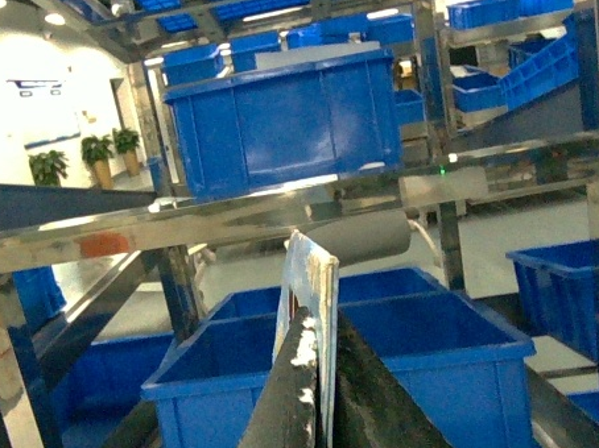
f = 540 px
(1) Say the depth of the surface at column 375, row 92.
Solution: 0.780m
(2) I'd like to know which is nearer the camera: the surface at column 331, row 13 or the surface at column 57, row 248.
Solution: the surface at column 57, row 248
(3) I need to know: is the surface at column 575, row 83 nearer the camera than the surface at column 186, row 409 is? Yes or no?
Solution: yes
(4) Would you say the surface at column 523, row 406 sits under 1m away from the camera? Yes or no?
Solution: yes
(5) Straight-line distance, the surface at column 186, row 409 to the surface at column 123, row 30?
Solution: 0.795m
(6) Could you estimate how far the surface at column 123, row 30 is from the camera?
Solution: 1.083m
(7) How distant is the surface at column 331, row 13 from the surface at column 575, row 83?
Solution: 0.712m
